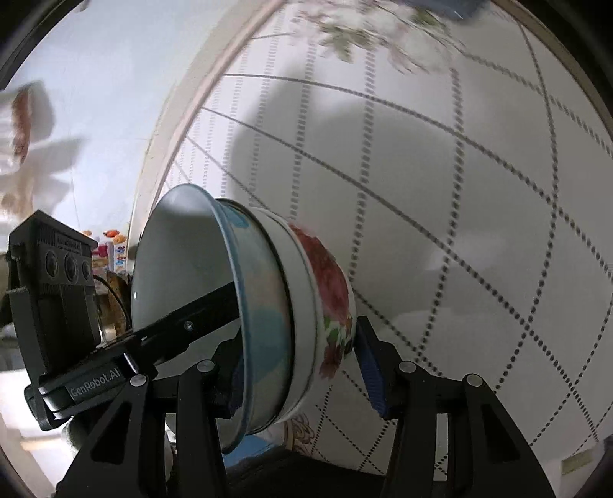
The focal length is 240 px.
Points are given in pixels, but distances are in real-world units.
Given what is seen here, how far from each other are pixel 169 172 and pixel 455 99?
44.7cm

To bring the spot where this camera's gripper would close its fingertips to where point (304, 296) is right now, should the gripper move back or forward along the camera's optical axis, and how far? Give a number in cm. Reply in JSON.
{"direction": "back", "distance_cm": 4.3}

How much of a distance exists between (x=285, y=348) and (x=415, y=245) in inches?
3.11

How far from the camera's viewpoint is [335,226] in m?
0.141

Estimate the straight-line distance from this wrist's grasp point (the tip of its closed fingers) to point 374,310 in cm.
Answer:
3.8

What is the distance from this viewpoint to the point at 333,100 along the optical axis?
12.8cm

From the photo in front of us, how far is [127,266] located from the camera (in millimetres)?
866

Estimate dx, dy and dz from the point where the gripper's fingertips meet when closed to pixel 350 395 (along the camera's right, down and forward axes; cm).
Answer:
(3.0, 5.7, 1.8)

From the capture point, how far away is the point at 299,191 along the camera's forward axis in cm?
15.8

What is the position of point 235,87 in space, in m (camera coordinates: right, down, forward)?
(-0.079, -0.195, 0.203)

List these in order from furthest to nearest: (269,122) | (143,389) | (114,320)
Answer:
(114,320) > (269,122) > (143,389)

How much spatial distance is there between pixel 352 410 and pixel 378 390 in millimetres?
97

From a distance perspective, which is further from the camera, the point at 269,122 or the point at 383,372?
the point at 269,122

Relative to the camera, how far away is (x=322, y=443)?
0.172 metres

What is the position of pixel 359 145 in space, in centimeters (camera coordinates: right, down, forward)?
(3.0, -6.7, 12.2)

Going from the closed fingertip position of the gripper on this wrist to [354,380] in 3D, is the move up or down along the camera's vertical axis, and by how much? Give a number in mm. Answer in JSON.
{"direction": "down", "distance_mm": 43}

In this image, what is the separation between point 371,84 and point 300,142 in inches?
2.53

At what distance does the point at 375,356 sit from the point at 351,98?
0.142 meters

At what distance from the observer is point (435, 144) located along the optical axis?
3.69 inches

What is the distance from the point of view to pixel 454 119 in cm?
8.3

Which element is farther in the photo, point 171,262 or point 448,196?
point 171,262

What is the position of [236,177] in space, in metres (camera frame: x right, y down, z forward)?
(-0.066, -0.081, 0.209)

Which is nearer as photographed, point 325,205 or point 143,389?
point 143,389

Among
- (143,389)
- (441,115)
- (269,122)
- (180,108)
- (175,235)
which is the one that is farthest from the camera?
(180,108)

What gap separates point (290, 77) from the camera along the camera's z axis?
0.150 m

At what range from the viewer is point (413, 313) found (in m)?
0.114
